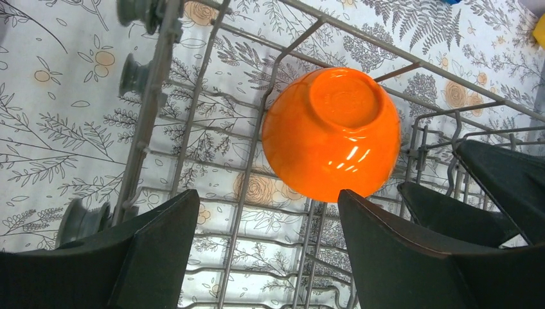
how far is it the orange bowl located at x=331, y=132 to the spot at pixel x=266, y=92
The distance is about 3.8 in.
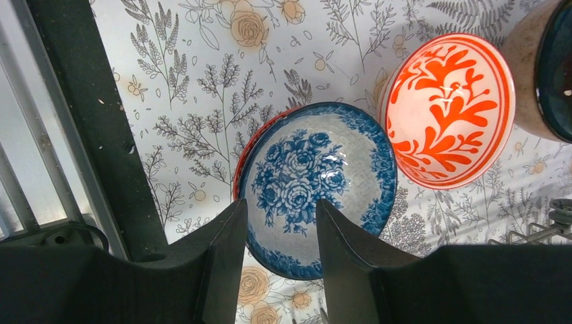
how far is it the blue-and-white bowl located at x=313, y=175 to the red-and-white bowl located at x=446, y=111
The distance is about 5.4 in.
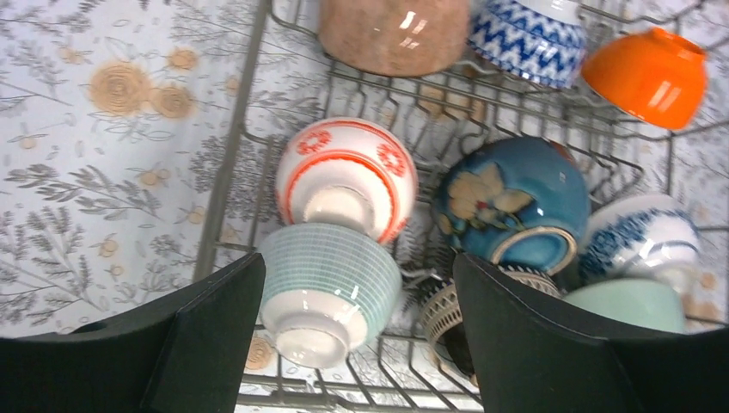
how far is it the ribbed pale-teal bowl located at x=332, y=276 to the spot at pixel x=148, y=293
The distance is about 6.5 in.
